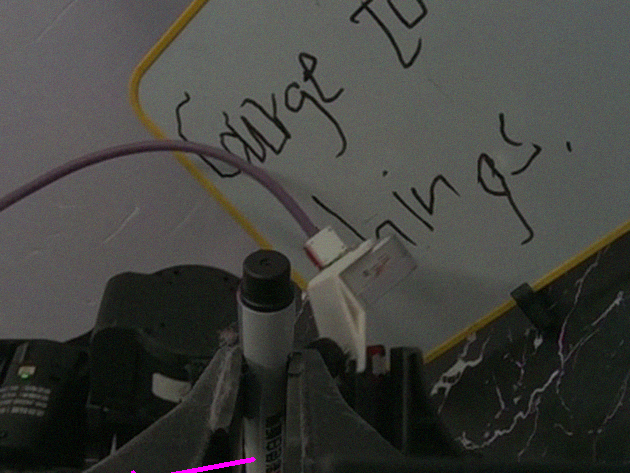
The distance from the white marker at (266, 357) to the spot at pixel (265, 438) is 19 millimetres.
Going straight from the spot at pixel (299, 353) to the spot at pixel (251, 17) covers 318 millimetres.
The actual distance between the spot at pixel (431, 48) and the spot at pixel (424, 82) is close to 20 millimetres.
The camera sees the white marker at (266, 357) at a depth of 128 millimetres.
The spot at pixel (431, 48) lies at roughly 399 millimetres from the camera.
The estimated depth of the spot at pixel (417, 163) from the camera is 426 millimetres.
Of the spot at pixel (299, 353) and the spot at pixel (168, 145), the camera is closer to the spot at pixel (299, 353).
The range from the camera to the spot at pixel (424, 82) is 407 millimetres.
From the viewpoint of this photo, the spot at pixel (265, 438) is 134 millimetres away.
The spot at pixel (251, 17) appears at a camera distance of 411 millimetres.
